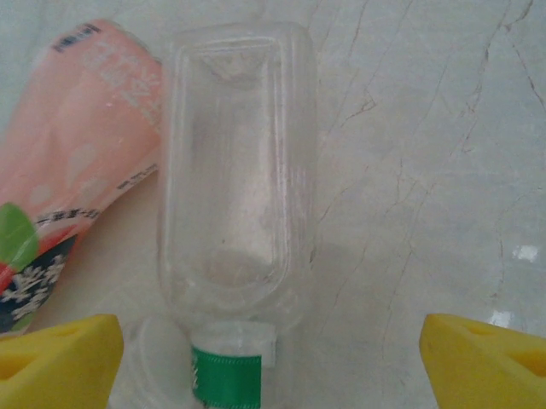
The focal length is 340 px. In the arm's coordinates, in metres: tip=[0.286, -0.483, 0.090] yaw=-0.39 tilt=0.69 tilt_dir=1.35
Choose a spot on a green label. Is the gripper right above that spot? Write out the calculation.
Green label: pixel (227, 378)
Where the gripper would land: (279, 322)
Gap right in the picture ≈ -0.018 m
Gap up in the picture ≈ -0.018 m
Picture right, in the arm's axes = (cos(yaw), sin(yaw)) = (cos(-0.39), sin(-0.39)) = (0.925, -0.380)
Picture up, in the arm's axes = (-sin(yaw), cos(yaw)) = (0.380, 0.925)
Move = gap right * picture right + gap up * picture up = -0.018 * (0.925, -0.380) + (-0.018) * (0.380, 0.925) = (-0.023, -0.010) m
Target = tip + move = (0.286, -0.483) + (-0.023, -0.010) = (0.263, -0.493) m
Length of the move = sqrt((-0.023)^2 + (-0.010)^2) = 0.025 m
Lined up (within 0.02 m)? 0.025 >= 0.02, so no
